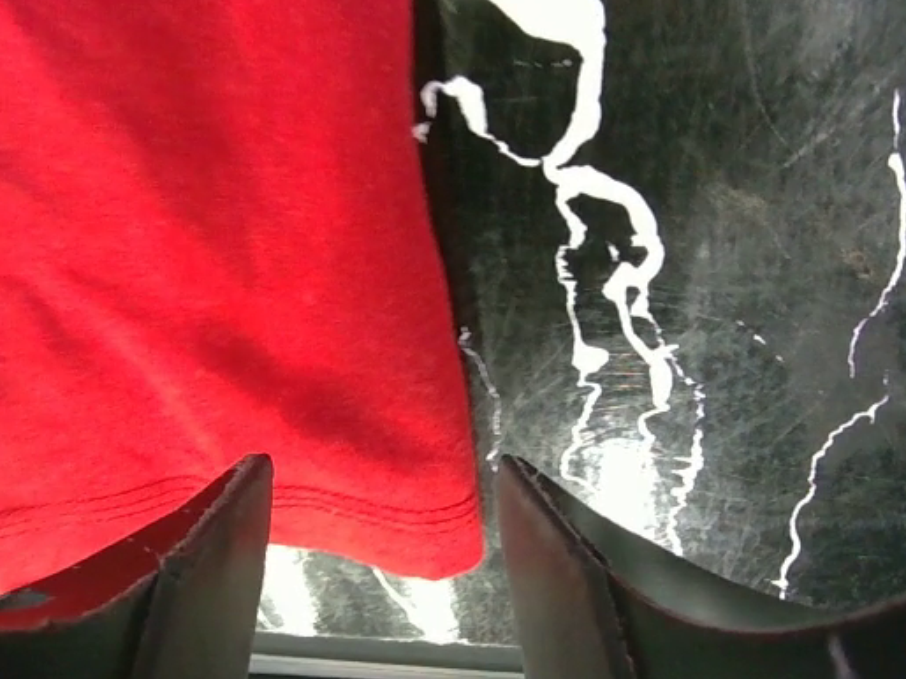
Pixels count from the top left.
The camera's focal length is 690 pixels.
* **the red cloth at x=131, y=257 L-R distance from jaws:** left by 52mm
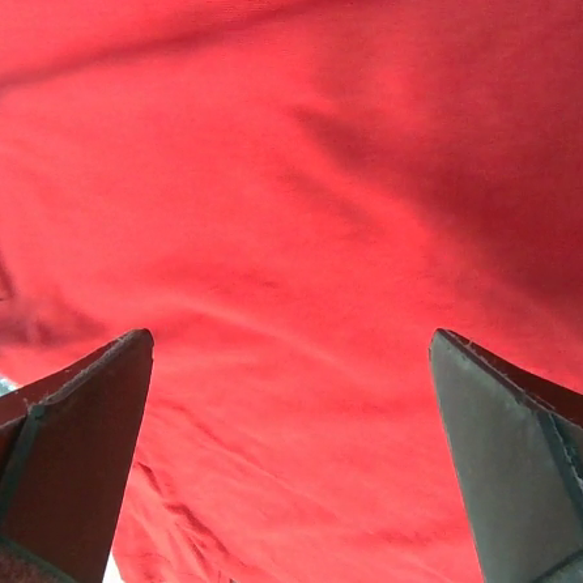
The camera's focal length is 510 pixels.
* **the red cloth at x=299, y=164 L-R distance from jaws:** right by 4mm
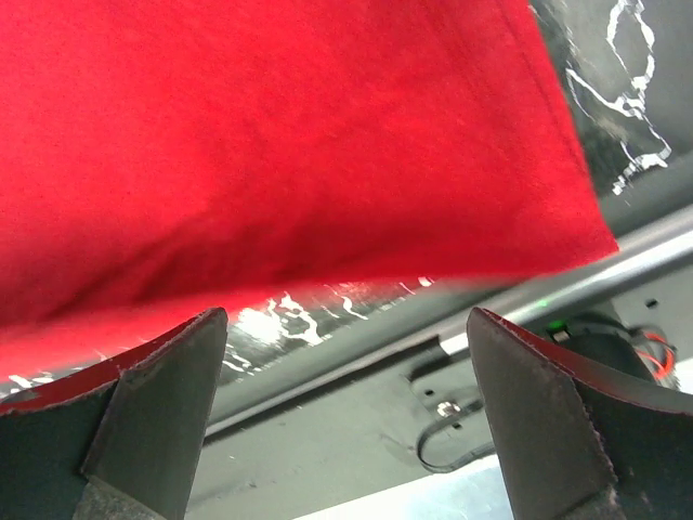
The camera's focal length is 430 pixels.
* **the red cloth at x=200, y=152 L-R distance from jaws:** left by 75mm
